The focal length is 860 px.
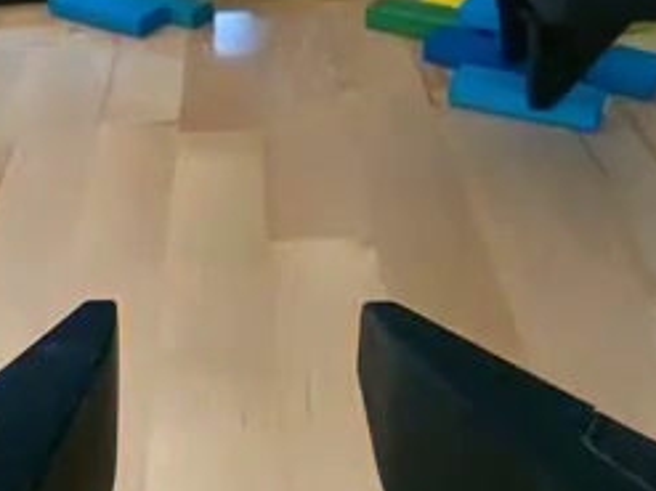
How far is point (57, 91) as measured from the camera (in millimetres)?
510

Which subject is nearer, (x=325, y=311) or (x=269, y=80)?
(x=325, y=311)

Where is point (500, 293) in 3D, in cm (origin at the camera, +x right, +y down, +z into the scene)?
(6.7, 1.9, 37.5)

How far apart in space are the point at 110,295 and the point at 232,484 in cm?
11.1

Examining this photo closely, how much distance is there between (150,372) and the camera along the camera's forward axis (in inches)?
13.10

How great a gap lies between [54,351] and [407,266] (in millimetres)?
307

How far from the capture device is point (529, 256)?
0.39 metres

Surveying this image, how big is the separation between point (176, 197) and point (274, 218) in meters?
0.05

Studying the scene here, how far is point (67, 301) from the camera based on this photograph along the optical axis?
0.36m

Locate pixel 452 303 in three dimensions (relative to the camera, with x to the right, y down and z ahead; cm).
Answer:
(4.8, 2.3, 37.0)

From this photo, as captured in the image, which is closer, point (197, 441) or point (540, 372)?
point (197, 441)

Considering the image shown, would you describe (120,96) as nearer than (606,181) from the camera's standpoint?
No

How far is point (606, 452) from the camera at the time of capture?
73 millimetres

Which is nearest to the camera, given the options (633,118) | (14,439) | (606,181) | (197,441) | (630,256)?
(14,439)

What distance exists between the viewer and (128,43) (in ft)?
1.83

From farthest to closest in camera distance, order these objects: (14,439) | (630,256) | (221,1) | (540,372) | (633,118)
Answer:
(221,1) > (633,118) > (630,256) > (540,372) > (14,439)

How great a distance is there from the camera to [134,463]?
0.30 m

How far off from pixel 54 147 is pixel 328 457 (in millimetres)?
250

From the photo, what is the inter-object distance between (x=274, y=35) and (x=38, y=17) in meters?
0.18

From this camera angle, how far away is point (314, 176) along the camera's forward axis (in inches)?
17.29

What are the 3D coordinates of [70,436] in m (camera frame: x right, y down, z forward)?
(-0.022, 0.016, 0.071)

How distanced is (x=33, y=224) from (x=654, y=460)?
14.69 inches

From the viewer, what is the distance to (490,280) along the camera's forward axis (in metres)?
0.38
